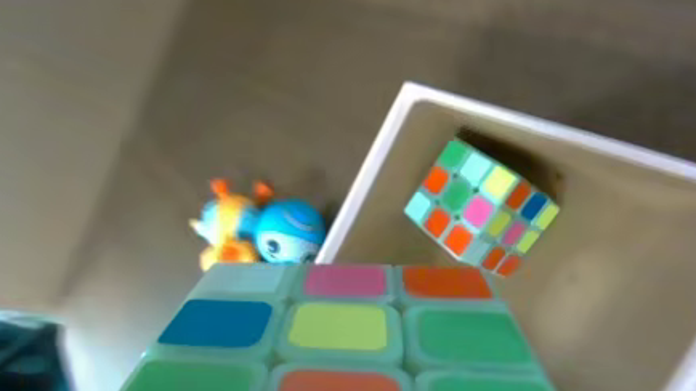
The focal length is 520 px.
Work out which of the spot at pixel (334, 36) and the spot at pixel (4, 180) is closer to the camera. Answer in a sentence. When the spot at pixel (334, 36) and the spot at pixel (4, 180) are compared by distance to the camera, the closer is the spot at pixel (334, 36).
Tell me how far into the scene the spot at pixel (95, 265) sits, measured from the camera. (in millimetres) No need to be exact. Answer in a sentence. Seen from the camera, the spot at pixel (95, 265) lies at a depth of 795 millimeters.
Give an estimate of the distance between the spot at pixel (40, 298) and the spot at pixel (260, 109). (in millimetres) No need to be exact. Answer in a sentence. Measured point to point, the spot at pixel (40, 298) and the spot at pixel (260, 109) are 634 millimeters apart.
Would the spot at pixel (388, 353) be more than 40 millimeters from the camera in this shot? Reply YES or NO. YES
